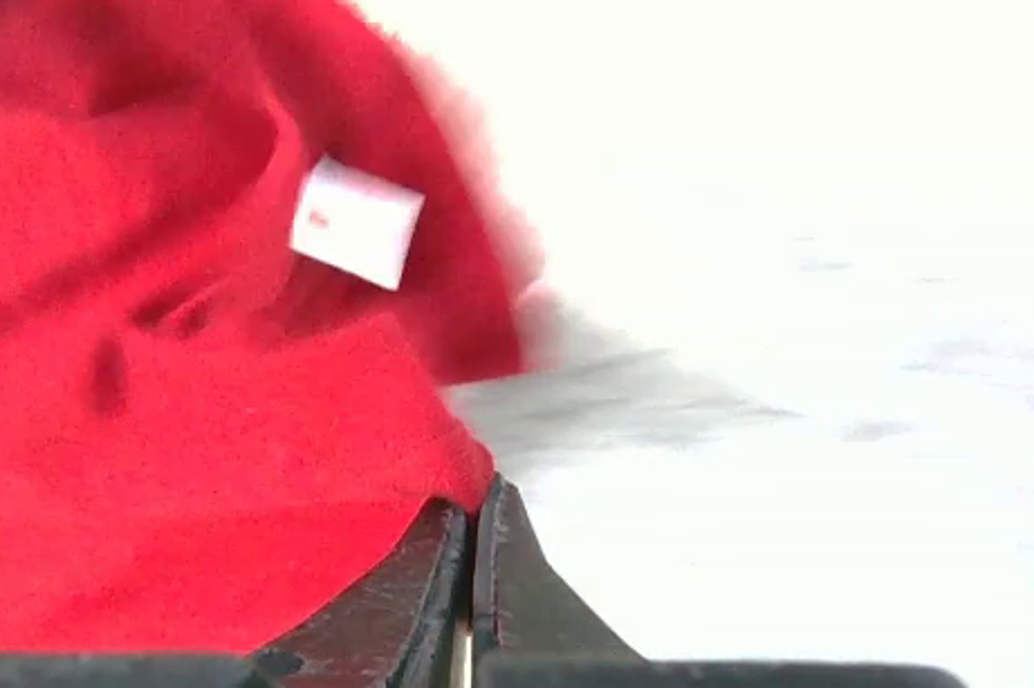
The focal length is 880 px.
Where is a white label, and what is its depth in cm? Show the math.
Pixel: (357, 222)
Endpoints: (298, 201), (409, 244)
Span in the image = √((409 − 298)² + (244 − 201)²) = 119 px
Actual span ≈ 2.9 cm
Depth = focal length × actual span / span in the image = 880 × 2.9 / 119 = 21.4 cm
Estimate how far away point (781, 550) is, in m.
0.25
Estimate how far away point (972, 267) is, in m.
0.22
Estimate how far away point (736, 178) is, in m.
0.22
